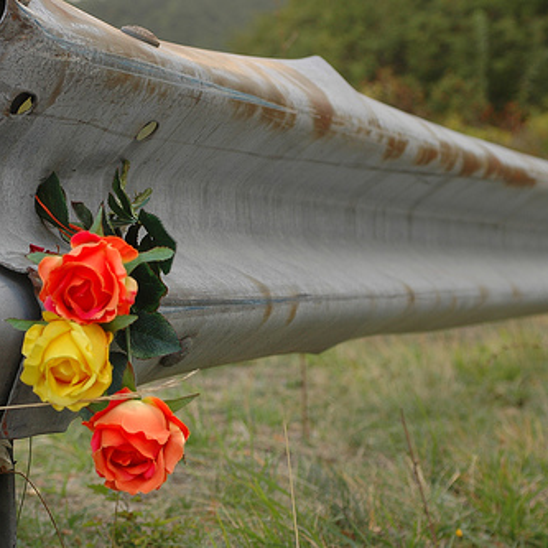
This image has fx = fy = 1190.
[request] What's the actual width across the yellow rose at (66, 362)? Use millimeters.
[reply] 67 millimetres
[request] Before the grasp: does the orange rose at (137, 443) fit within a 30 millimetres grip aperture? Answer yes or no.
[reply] No
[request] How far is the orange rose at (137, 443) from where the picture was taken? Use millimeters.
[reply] 837 millimetres
